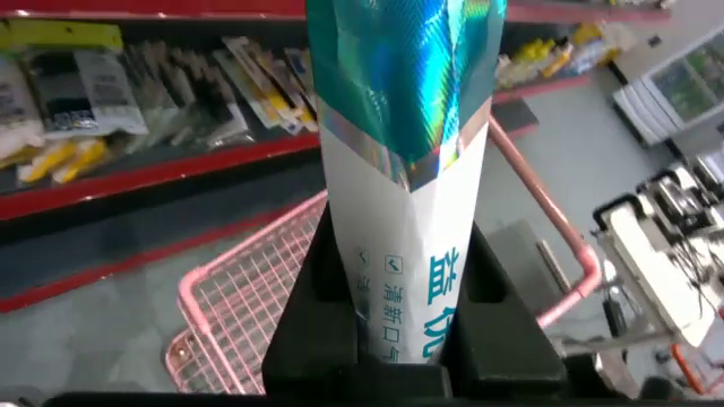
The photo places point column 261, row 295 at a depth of 3.8 feet.
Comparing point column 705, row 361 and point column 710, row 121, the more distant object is point column 710, row 121.
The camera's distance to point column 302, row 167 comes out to 4.3 feet.
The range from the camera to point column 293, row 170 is 4.2 feet.
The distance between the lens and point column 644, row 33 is 10.1 feet.
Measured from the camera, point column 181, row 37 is 2.7 feet away.
